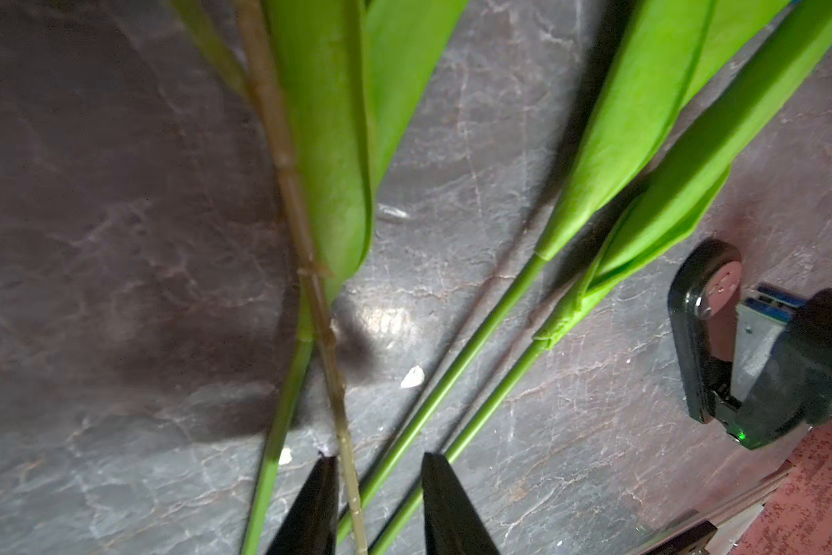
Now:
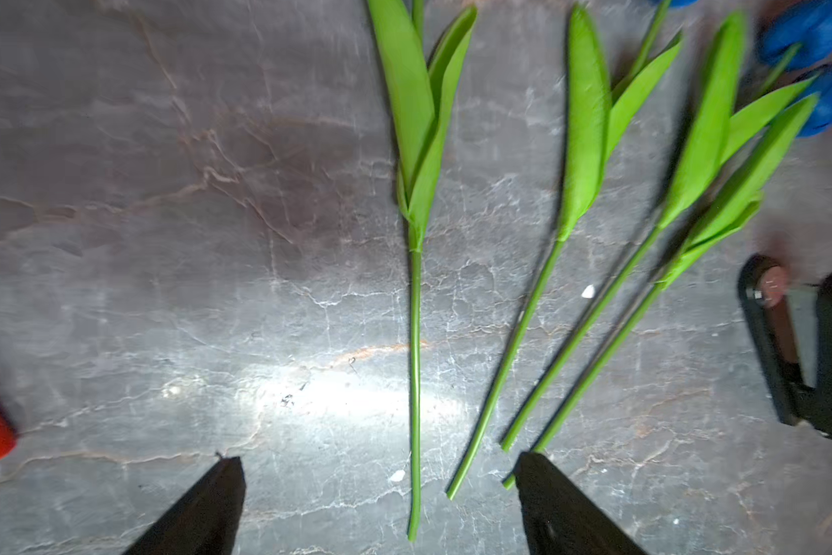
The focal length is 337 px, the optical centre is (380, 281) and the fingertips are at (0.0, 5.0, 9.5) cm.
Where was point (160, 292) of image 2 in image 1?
out of view
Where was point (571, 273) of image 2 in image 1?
[367, 363]
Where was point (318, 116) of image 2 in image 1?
out of view
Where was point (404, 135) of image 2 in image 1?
out of view
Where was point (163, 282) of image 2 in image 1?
out of view
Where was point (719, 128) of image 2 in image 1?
[693, 22]
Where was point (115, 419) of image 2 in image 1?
out of view
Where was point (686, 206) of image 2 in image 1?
[603, 204]
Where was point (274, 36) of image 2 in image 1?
out of view
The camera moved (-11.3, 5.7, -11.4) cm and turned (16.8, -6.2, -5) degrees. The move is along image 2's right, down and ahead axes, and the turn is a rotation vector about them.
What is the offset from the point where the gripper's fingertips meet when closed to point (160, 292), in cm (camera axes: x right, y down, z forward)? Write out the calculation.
Match in image 1: out of view, so can't triangulate
Estimated depth ≈ 15.1 cm
Right of the camera = (x - centre x) * depth / focal length = (160 - 380) * 15.1 / 337 = -9.9 cm
Down from the camera = (y - centre y) * depth / focal length = (292 - 281) * 15.1 / 337 = 0.5 cm
Offset = (right, down, depth) - fingertips = (-9.9, 0.5, 15.1) - (0.0, 5.0, 9.5) = (-9.9, -4.5, 5.6) cm
Is that point where the fingertips would close? no
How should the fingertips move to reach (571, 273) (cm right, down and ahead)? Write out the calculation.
Match in image 1: (367, 363)
Lens distortion: small
With the camera's turn undone = (367, 363) rotated by (-16.8, 6.2, 5) degrees = (392, 479)
Disparity in y = 479 - 273 = 206 px
Pixels from centre = 479 - 281 = 198 px
Depth = (focal length * move down - pixels from centre * move ahead) / disparity = (337 * 5.7 - 198 * (-11.4)) / 206 = (1920.9 - (-2257.2)) / 206 = 4178.1 / 206 = 20.3 cm
Right of the camera = (x - centre x) * depth / focal length = (571 - 380) * 20.3 / 337 = 11.5 cm
Down from the camera = (y - centre y) * depth / focal length = (273 - 281) * 20.3 / 337 = -0.5 cm
Offset = (right, down, depth) - fingertips = (11.5, -0.5, 20.3) - (0.0, 5.0, 9.5) = (11.5, -5.5, 10.8) cm
Is that point where the fingertips would close? no
